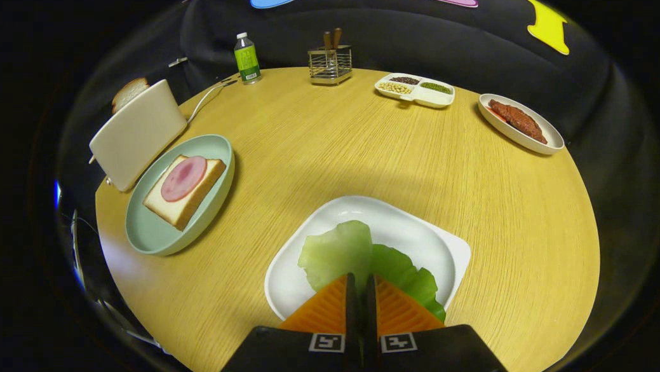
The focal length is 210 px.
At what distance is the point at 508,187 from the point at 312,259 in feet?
0.793

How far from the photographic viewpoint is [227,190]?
0.681 ft

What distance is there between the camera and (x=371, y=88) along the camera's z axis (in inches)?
15.94

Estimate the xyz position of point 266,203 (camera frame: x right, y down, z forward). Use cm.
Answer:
(-6.7, 2.0, 21.0)

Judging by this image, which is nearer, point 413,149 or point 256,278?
point 256,278

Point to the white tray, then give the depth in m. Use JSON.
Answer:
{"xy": [409, 227], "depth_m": 0.168}

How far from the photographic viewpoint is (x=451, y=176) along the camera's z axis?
8.18 inches

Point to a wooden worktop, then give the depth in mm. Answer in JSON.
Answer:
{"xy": [345, 151], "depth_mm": 254}

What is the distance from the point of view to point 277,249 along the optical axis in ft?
0.569

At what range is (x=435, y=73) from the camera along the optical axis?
0.461 metres

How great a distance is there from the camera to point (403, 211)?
17.9 centimetres

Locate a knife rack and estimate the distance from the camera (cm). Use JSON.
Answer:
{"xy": [330, 62], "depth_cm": 38.6}

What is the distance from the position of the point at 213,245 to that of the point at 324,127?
231mm

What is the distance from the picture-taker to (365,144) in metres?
0.261

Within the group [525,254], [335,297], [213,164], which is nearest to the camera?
[335,297]

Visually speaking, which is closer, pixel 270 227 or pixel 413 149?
pixel 270 227

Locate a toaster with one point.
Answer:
(136, 135)

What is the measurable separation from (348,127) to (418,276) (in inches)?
9.56

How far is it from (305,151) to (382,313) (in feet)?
0.738

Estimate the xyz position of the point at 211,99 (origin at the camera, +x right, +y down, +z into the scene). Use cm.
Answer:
(-38.1, -30.9, 52.1)

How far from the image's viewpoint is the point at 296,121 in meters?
0.323

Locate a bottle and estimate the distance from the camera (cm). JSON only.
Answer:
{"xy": [246, 58], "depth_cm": 46.3}
